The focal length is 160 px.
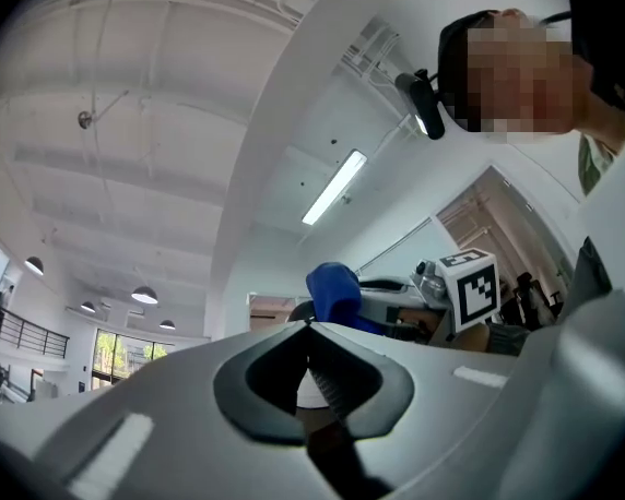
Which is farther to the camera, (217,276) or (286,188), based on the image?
(286,188)

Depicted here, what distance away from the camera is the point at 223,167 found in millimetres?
2054

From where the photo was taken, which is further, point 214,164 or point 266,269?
point 266,269

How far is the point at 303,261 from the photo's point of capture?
143.70 inches

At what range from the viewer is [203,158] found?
1.867 meters

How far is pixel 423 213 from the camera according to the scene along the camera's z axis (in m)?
1.919

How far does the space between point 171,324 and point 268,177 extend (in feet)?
19.434

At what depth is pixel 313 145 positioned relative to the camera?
215.2 centimetres

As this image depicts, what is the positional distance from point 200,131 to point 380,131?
2532 mm

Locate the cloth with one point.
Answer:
(334, 293)

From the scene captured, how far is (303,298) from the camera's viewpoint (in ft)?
10.442

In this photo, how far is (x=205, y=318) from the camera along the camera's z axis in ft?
9.732

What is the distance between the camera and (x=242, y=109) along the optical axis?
4.976ft

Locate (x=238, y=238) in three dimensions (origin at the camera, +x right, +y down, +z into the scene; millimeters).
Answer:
(-568, -87, 1202)

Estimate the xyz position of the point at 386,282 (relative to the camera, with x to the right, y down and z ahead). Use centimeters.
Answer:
(10.6, 4.7, 22.6)

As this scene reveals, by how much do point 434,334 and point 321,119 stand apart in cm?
251.1

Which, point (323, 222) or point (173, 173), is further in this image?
point (323, 222)

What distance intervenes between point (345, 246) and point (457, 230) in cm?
187.1
